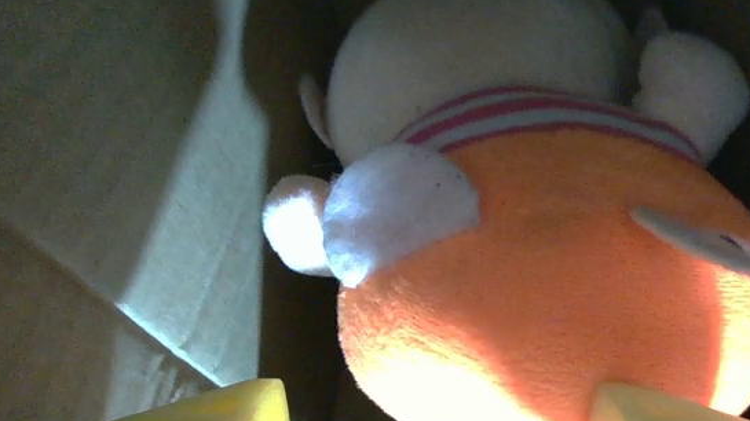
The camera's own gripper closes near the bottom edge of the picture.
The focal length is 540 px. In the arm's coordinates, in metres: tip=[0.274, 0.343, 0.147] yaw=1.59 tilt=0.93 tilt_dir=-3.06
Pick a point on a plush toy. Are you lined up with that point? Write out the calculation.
Plush toy: pixel (544, 300)
Going straight down, the gripper lands at: (438, 409)
Gap right in the picture ≈ 0.019 m
Gap up in the picture ≈ 0.016 m
Picture right, in the arm's axes = (cos(yaw), sin(yaw)) = (cos(1.59), sin(1.59)) = (-0.019, 1.000)
Picture up, in the arm's axes = (-sin(yaw), cos(yaw)) = (-1.000, -0.019)
Move = gap right · picture right + gap up · picture up = 0.019 · (-0.019, 1.000) + 0.016 · (-1.000, -0.019) = (-0.016, 0.019) m
Goal = tip + move = (0.274, 0.343) + (-0.016, 0.019) = (0.258, 0.362) m
Length of the move = √((-0.016)² + 0.019²) = 0.025 m
Lined up (within 0.02 m)? 0.025 ≥ 0.02, so no
